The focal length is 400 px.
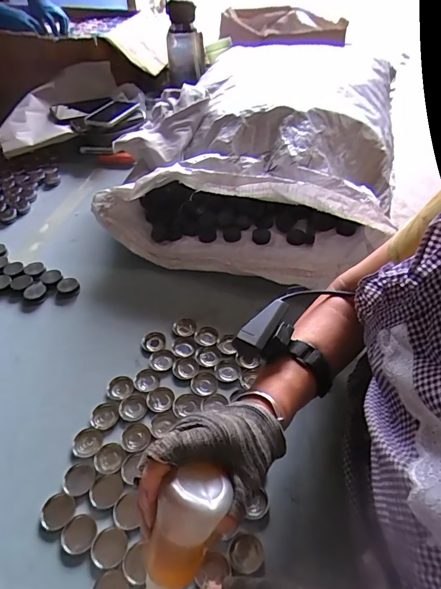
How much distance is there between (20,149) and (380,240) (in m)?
0.802

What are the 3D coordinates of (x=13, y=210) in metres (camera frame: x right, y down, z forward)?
(-0.417, -0.168, 0.797)

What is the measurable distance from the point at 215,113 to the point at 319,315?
0.491 metres

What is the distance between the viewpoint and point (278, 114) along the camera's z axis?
682 millimetres

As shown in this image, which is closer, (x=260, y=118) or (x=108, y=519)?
(x=108, y=519)

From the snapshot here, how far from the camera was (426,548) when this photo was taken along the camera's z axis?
0.786 ft

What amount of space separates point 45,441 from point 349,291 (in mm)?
394

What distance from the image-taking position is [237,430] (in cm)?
31.5

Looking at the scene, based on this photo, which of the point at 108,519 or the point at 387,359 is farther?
the point at 108,519

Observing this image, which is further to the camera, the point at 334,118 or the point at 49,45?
the point at 49,45

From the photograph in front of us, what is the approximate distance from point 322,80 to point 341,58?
0.490 feet

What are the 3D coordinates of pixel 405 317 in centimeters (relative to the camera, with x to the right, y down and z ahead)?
(14.4, 1.8, 30.8)

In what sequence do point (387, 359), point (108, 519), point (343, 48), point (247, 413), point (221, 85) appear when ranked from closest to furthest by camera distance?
point (387, 359)
point (247, 413)
point (108, 519)
point (221, 85)
point (343, 48)

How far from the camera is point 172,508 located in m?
0.276

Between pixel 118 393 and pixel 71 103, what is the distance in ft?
2.746

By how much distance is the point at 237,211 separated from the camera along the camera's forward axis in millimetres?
754

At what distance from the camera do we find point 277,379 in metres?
0.386

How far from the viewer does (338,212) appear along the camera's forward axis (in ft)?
1.919

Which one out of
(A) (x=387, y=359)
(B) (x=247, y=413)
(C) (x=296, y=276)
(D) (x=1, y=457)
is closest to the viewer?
(A) (x=387, y=359)

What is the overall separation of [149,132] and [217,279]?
317 millimetres

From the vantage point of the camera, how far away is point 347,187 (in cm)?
60.4

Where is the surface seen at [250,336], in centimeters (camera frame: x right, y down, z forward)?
(3.0, 4.2, 39.8)

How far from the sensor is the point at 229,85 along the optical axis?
0.839 meters
